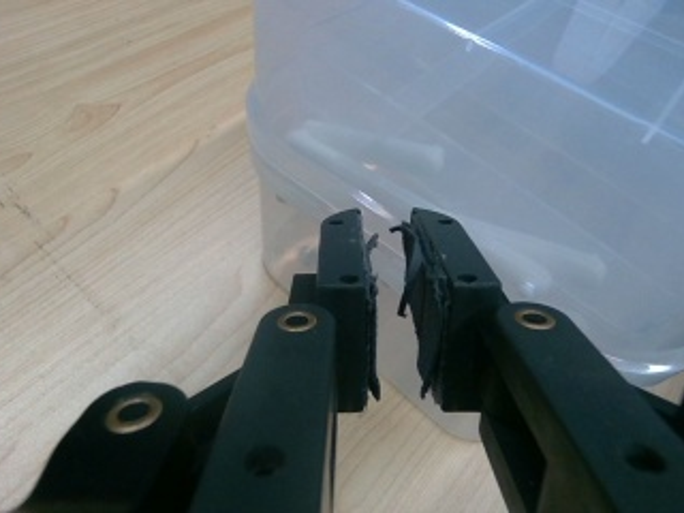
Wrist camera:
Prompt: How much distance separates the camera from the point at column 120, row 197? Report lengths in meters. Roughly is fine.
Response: 0.29 m

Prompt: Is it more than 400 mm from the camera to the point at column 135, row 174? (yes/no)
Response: No

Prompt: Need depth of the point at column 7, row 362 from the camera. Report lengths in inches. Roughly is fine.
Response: 9 in

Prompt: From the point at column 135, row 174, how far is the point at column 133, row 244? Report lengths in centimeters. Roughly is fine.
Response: 5 cm

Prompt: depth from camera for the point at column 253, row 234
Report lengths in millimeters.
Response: 289 mm

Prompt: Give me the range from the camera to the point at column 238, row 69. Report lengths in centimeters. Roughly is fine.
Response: 37 cm

